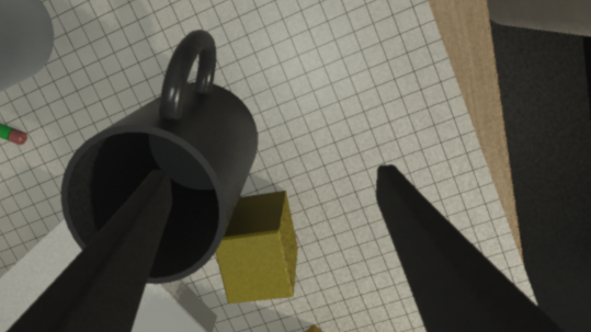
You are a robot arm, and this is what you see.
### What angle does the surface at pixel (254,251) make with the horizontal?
0 degrees

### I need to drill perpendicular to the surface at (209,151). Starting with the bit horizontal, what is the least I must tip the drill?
0 degrees

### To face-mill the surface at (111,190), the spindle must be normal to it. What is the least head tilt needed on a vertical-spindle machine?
90 degrees

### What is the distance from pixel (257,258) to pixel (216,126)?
0.078 m

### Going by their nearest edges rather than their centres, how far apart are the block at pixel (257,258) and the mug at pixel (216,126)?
0.007 m

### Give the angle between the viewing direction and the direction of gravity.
20 degrees

